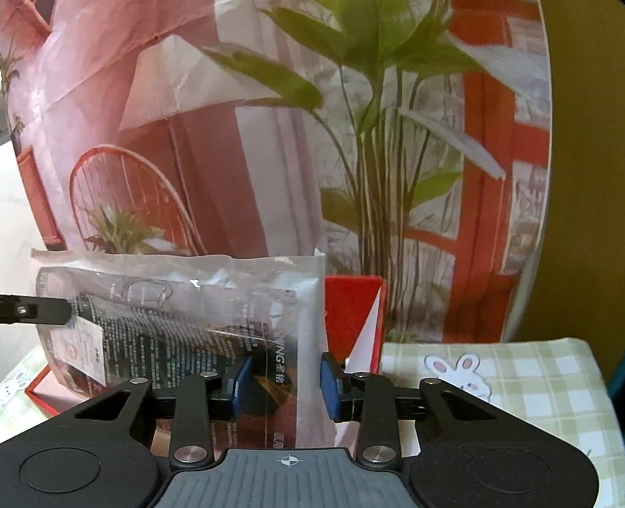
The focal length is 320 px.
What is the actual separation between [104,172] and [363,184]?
46.3 centimetres

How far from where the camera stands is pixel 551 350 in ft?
1.077

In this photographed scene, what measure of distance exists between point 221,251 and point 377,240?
0.249 m

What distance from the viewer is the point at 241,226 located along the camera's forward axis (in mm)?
479

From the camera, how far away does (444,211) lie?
15.04 inches

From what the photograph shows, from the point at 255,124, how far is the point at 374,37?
0.616ft

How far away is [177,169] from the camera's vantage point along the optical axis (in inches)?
17.39

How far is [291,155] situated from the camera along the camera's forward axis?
40.5 cm

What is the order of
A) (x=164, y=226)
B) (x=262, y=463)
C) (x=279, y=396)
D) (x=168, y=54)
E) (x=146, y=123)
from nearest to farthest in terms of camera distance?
(x=262, y=463) < (x=279, y=396) < (x=168, y=54) < (x=146, y=123) < (x=164, y=226)

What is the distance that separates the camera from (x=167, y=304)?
0.472 feet

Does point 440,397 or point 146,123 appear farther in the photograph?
point 146,123

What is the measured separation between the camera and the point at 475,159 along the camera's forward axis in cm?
33.1

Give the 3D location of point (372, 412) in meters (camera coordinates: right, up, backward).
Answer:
(0.015, -0.038, -0.071)

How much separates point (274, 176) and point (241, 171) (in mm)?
48

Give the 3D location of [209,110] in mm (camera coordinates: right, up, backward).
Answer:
(-134, 198, -386)

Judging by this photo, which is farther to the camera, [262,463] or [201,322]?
[201,322]

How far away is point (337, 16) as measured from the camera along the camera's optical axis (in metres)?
0.296

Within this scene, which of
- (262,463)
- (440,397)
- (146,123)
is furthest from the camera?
(146,123)

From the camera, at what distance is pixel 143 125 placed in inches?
16.51

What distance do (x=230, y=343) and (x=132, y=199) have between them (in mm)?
482

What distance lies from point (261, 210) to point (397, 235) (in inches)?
7.77

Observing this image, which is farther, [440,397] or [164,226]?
[164,226]

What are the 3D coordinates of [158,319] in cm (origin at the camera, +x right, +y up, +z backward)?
(-7.5, -3.1, -14.2)
